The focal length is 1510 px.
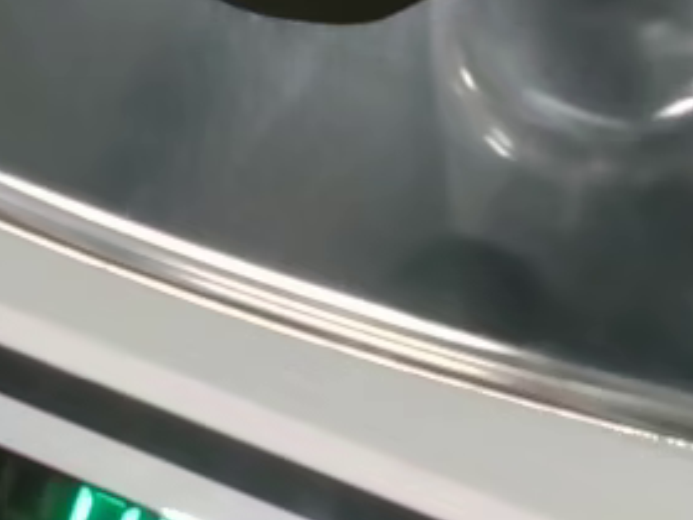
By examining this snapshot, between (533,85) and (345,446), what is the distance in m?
0.048

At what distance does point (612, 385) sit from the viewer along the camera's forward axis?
155mm

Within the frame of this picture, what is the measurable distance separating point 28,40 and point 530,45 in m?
0.062

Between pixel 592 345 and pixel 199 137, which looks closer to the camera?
pixel 592 345

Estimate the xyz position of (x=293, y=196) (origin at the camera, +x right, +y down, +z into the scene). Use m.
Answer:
(-0.006, -0.007, 0.175)

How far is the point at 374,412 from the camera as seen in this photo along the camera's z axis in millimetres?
176

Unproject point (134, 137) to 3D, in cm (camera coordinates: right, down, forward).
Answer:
(-2.5, -1.5, 18.1)

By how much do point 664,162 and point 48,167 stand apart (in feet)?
0.235

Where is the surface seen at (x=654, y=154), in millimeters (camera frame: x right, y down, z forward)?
(34, -12, 169)

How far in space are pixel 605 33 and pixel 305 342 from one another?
50mm

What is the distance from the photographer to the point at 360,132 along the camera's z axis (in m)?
0.177

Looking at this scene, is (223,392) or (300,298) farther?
(223,392)

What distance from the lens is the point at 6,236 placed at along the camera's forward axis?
0.193 m

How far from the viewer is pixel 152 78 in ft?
0.605

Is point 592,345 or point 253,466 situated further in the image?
point 253,466

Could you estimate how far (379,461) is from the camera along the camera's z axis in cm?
17.6

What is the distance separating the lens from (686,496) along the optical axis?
164 mm

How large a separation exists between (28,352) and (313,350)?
39mm

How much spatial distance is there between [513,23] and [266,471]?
0.200 feet

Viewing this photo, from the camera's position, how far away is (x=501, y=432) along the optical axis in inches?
6.72

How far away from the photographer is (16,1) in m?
0.192
